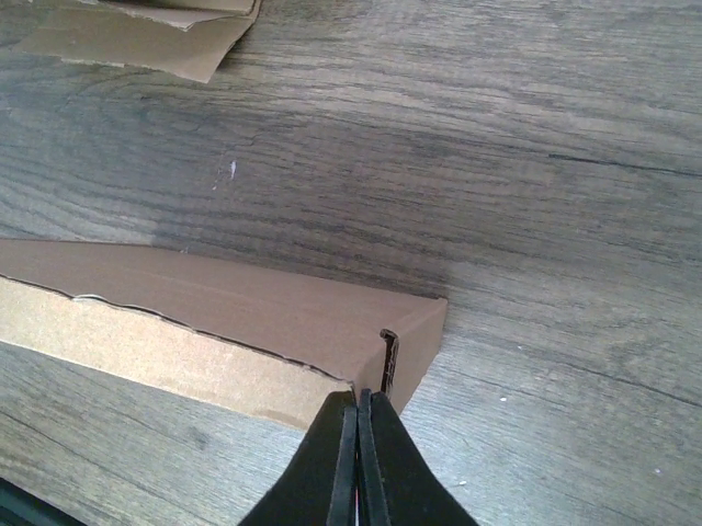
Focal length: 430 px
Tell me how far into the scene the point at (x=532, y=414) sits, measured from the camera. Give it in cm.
21.6 cm.
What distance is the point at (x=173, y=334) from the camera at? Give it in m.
0.114 m.
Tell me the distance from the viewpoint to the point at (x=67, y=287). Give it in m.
0.135 m.
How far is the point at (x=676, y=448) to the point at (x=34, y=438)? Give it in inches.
15.9 in.
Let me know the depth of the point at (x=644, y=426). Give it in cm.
20.1 cm.
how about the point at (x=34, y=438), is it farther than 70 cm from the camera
No.
